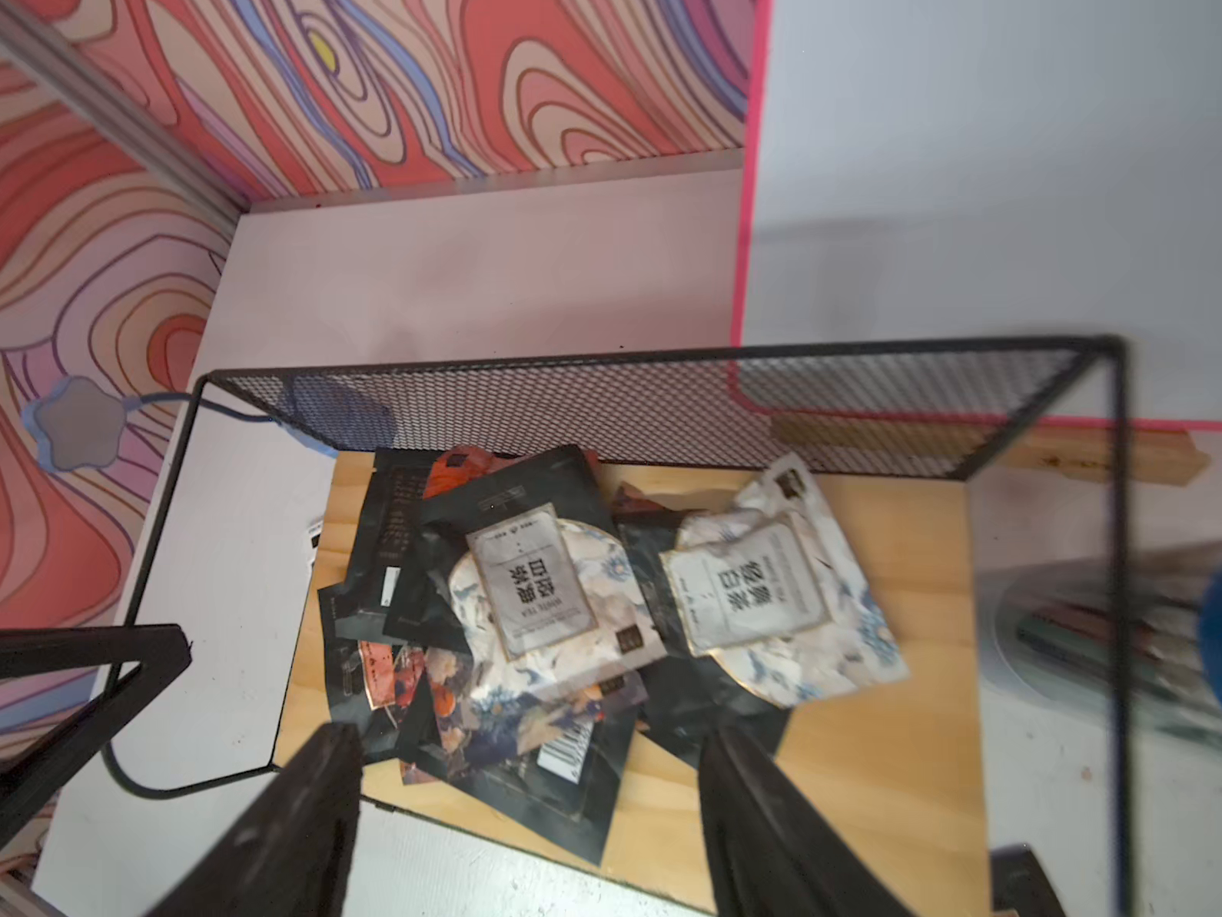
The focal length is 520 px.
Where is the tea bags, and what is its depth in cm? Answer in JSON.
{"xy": [546, 607], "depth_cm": 20.0}
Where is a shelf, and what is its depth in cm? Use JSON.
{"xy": [904, 759], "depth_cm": 17.6}
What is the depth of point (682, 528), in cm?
20.3
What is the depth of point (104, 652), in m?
0.190
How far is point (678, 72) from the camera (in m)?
0.399
